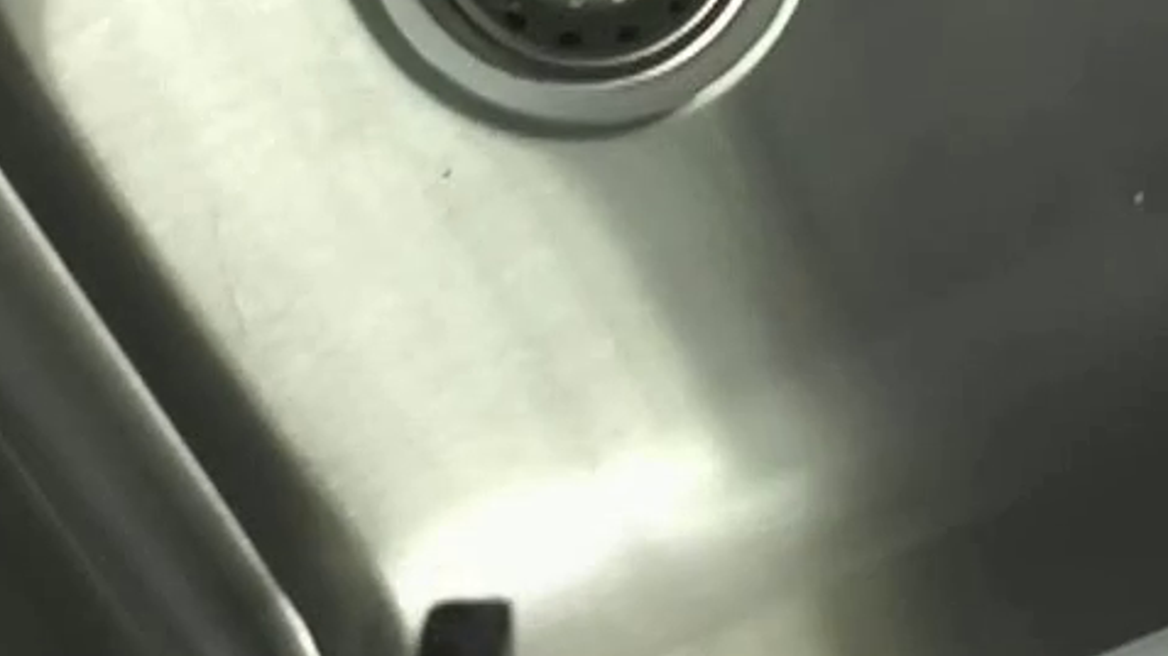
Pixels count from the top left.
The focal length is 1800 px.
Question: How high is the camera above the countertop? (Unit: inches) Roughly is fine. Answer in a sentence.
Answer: The lens's height over the countertop is 12 in.

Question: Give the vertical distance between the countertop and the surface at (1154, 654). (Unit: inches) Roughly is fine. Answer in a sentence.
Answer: Relative to the countertop, the height of the surface at (1154, 654) is 0 in.

